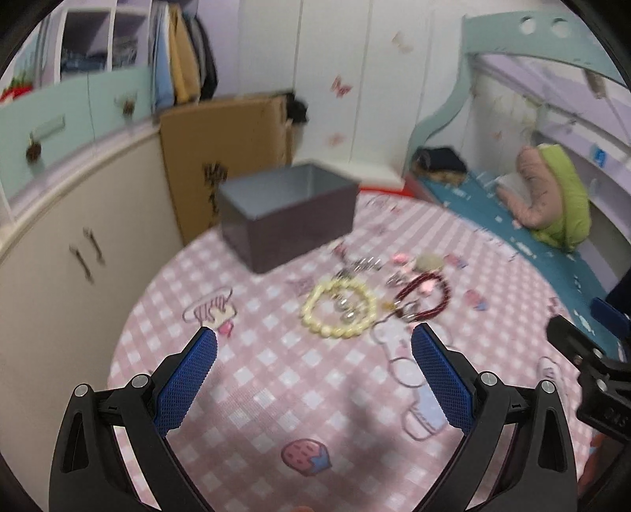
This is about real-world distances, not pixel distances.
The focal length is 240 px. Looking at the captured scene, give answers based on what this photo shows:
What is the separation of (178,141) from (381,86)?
3.903 feet

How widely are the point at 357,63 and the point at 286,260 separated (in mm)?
1449

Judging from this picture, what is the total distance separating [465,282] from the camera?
250mm

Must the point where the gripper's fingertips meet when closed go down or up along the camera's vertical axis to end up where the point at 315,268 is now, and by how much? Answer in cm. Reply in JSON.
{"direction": "up", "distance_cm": 2.9}

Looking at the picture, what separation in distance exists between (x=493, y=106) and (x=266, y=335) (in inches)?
79.37

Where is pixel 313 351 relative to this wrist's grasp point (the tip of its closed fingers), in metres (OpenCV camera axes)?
(0.002, 0.036, 0.054)

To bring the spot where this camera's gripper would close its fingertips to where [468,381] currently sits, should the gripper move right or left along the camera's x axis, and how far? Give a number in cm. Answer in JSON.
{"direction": "right", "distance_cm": 5.3}

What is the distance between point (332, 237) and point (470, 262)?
19.1 cm

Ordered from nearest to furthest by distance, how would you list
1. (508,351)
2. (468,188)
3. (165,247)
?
(508,351) → (165,247) → (468,188)

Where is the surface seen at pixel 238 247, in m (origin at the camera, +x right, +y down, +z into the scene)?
(-0.078, -0.016, 0.251)

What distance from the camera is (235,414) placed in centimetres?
14.1

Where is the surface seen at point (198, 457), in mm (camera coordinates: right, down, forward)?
(-76, 131, 111)

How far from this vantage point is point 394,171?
153.4 cm

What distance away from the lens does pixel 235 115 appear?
66.5 centimetres

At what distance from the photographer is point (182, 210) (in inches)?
35.91

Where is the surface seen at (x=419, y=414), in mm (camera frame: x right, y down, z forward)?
(81, 113, 143)

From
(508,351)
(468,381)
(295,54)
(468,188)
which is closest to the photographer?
(468,381)

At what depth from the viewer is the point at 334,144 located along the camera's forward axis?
142.3 cm

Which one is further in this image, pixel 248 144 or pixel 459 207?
pixel 459 207

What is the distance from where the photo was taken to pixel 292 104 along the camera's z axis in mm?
1032

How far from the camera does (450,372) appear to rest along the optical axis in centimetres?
7.0

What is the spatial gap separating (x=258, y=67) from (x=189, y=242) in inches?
42.47

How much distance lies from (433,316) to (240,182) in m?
0.26

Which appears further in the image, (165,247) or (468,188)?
(468,188)

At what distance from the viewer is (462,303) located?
0.23m

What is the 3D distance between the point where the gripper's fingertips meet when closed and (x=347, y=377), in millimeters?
70

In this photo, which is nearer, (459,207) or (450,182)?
(459,207)
